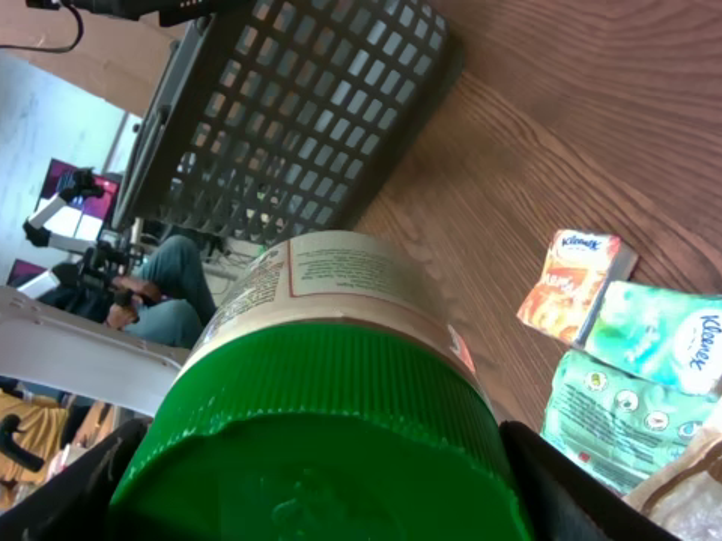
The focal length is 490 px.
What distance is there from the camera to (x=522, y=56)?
1.624ft

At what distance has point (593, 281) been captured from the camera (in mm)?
323

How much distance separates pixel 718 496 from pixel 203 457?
26.2 cm

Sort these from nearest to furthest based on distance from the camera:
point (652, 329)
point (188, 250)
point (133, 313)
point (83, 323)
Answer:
point (652, 329), point (83, 323), point (133, 313), point (188, 250)

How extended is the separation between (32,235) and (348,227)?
2067 millimetres

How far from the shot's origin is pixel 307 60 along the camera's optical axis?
49.8 cm

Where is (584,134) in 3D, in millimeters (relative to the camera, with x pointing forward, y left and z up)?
(403, -181, 111)

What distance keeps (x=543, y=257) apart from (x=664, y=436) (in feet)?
0.541

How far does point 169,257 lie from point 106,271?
28.2 cm

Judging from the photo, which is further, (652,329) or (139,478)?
(652,329)

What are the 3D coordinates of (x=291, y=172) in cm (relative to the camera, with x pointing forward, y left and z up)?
(57.8, 8.4, 11.8)

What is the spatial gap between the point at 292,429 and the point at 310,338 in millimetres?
17

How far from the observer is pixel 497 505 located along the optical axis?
0.070m

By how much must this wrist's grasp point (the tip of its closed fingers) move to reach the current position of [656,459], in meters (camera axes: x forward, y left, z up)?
(0.168, -0.160, -0.065)

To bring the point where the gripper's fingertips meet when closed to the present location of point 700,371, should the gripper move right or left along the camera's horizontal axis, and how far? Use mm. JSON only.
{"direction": "right", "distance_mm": 178}

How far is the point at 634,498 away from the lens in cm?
25.4

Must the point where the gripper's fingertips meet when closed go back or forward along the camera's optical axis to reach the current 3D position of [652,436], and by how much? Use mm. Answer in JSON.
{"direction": "forward", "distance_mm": 173}

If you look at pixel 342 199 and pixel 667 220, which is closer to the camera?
pixel 667 220

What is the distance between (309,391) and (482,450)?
26 mm

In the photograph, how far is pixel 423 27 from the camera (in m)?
0.527

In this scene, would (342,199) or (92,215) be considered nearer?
(342,199)

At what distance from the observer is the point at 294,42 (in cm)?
48.2

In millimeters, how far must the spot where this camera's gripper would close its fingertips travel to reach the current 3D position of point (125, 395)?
393

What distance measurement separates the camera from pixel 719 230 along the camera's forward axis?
299 mm

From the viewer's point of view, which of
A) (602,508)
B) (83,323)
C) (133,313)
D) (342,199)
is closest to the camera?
(602,508)

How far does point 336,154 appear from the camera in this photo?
0.580 metres

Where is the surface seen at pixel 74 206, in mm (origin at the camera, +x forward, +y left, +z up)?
(2311, 1406, 314)
